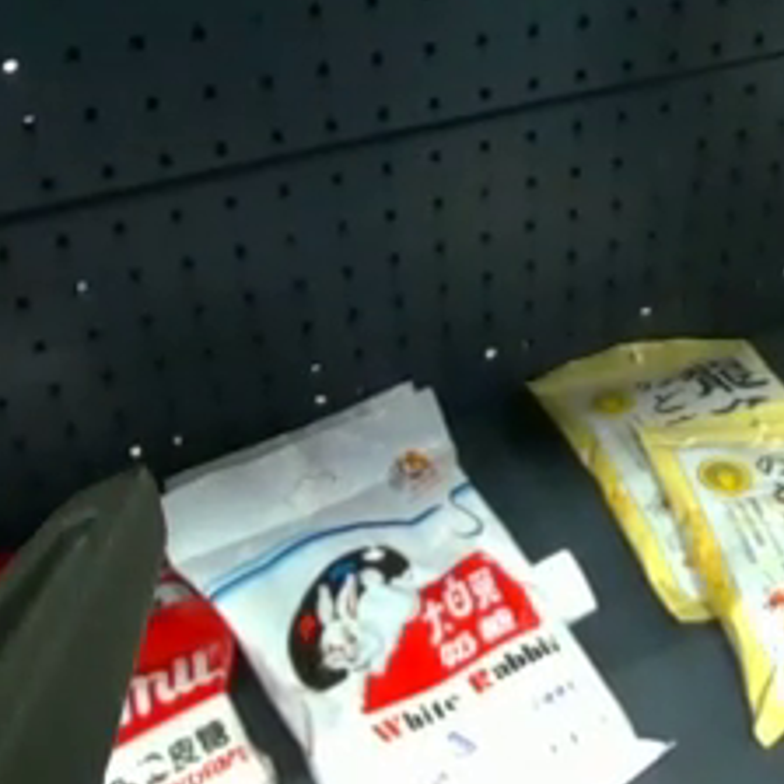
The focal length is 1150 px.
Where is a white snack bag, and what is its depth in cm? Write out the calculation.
Position in the image: (449, 708)
Opposite edges: (285, 715), (523, 560)
Size in pixels = sqrt((523 - 285)^2 + (715 - 560)^2) = 284 px
True size ≈ 12.1 cm
Depth = focal length * true size / size in pixels = 1150 * 12.1 / 284 = 49.0 cm
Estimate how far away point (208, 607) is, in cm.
48.9
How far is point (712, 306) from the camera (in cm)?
67.3
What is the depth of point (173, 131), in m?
0.485
